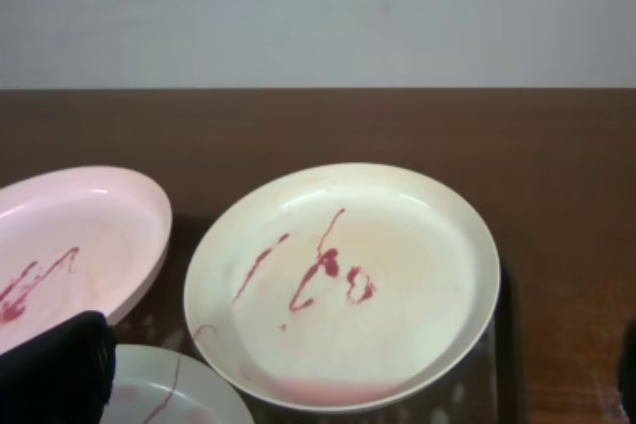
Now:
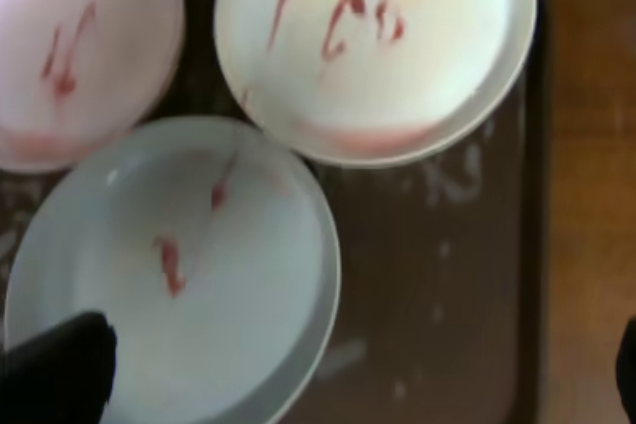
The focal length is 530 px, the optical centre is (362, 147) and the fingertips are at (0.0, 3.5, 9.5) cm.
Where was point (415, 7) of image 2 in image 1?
[386, 275]
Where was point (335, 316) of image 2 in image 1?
out of view
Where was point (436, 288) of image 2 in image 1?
out of view
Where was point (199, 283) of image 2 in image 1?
out of view
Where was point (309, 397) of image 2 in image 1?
out of view
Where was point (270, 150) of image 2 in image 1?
[211, 391]
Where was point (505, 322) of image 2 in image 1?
out of view
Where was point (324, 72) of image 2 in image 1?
[288, 321]
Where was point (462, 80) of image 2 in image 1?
[428, 340]
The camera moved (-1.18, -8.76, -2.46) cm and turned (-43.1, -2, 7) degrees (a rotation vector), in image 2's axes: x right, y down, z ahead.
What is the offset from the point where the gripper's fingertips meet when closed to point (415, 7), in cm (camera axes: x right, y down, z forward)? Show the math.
Match in image 1: (386, 275)
Lens distortion: small
With the camera's turn undone = (386, 275) rotated by (43.1, 2, -7) degrees = (399, -158)
Disparity in y = -158 - 7 = -165 px
Pixels from centre = -158 - 147 = -305 px
Depth = (focal length · move down - pixels from centre · move ahead) / disparity = (530 · (-8.76) - (-305) · (-2.46)) / (-165) = (-4642.8 - 750.3) / (-165) = -5393.1 / (-165) = 32.7 cm
Right of the camera = (x - centre x) · depth / focal length = (415 - 362) · 32.7 / 530 = 3.3 cm
Down from the camera = (y - centre y) · depth / focal length = (7 - 147) · 32.7 / 530 = -8.6 cm
From the fingertips = (right, down, depth) - fingertips = (3.3, -8.6, 32.7) - (0.0, 3.5, 9.5) = (3.3, -12.1, 23.2) cm
Is that point where the fingertips would close? no
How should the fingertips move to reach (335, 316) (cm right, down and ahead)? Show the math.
Match in image 1: out of view, so can't triangulate
Depth by eye ≈ 28.8 cm
Right of the camera = (x - centre x) · depth / focal length = (335 - 362) · 28.8 / 530 = -1.5 cm
Down from the camera = (y - centre y) · depth / focal length = (316 - 147) · 28.8 / 530 = 9.2 cm
From the fingertips = (right, down, depth) - fingertips = (-1.5, 9.2, 28.8) - (0.0, 3.5, 9.5) = (-1.5, 5.7, 19.3) cm
Is that point where the fingertips would close? no
